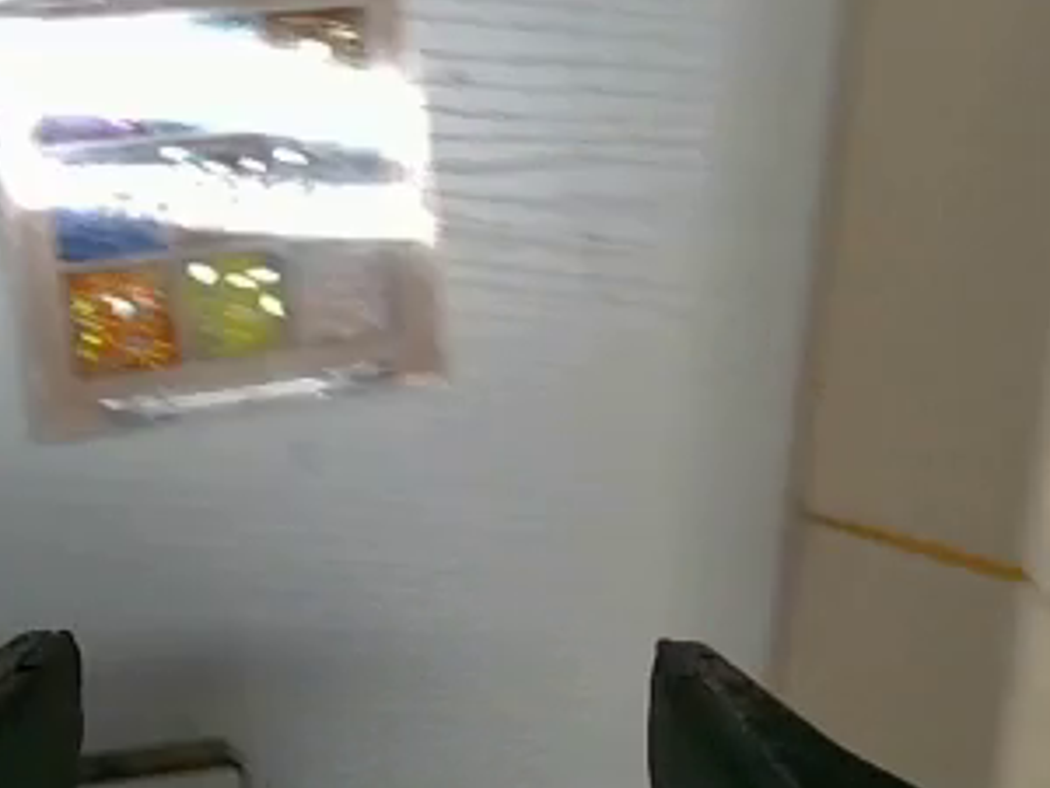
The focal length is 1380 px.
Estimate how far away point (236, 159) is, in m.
0.236
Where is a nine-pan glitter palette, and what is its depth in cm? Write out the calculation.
Location: (204, 148)
Opposite edges: (4, 222), (426, 155)
Span in the image = √((426 - 4)² + (222 - 155)²) = 427 px
Physical span ≈ 7.4 cm
Distance = focal length × physical span / span in the image = 1380 × 7.4 / 427 = 23.9 cm
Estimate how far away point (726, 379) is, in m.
0.264
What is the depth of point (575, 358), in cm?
25.6
